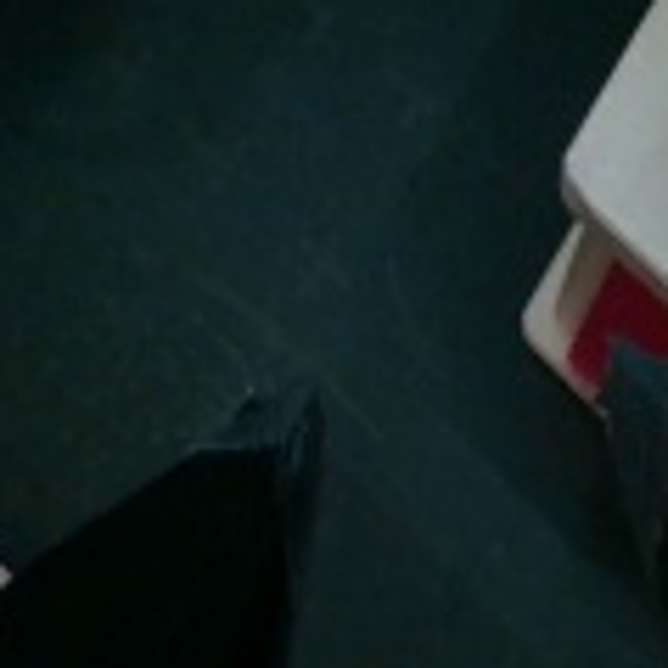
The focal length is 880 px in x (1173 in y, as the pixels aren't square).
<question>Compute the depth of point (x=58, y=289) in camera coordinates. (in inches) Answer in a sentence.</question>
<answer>Point (x=58, y=289) appears at a camera distance of 11.4 inches.</answer>
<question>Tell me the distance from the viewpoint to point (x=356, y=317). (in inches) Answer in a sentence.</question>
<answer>The range from the camera to point (x=356, y=317) is 10.7 inches.</answer>
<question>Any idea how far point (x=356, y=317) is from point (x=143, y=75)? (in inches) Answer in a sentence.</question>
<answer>Measured point to point, point (x=356, y=317) and point (x=143, y=75) are 3.8 inches apart.</answer>
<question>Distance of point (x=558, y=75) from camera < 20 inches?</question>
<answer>Yes.</answer>
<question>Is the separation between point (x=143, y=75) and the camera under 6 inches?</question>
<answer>No.</answer>
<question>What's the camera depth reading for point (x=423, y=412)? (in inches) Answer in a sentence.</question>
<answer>Along the camera's viewing axis, point (x=423, y=412) is 10.4 inches out.</answer>
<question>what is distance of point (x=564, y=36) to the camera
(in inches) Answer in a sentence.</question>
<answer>The camera sees point (x=564, y=36) at a depth of 11.0 inches.</answer>
